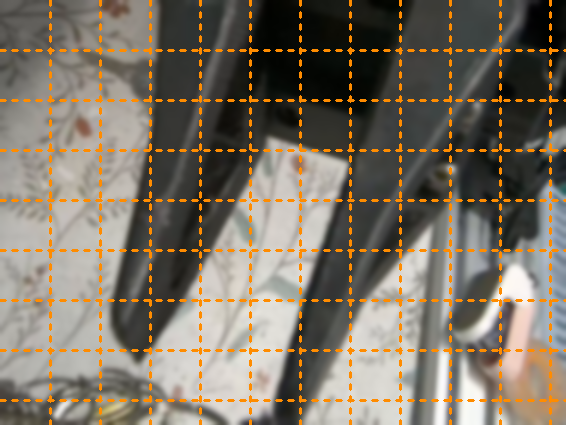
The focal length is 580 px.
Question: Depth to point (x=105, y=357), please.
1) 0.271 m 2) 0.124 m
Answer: 1

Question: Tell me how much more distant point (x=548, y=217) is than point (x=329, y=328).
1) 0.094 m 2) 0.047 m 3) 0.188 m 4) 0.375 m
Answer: 4

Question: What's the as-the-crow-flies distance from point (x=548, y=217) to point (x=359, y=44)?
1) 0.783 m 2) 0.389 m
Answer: 2

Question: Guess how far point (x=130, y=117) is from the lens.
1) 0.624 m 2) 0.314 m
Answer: 2

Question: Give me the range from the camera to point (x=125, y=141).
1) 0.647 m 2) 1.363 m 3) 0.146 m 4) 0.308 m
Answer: 4

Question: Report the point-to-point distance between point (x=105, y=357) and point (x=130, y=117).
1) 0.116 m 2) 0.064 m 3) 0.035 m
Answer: 1

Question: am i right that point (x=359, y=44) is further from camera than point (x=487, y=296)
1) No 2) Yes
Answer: 1

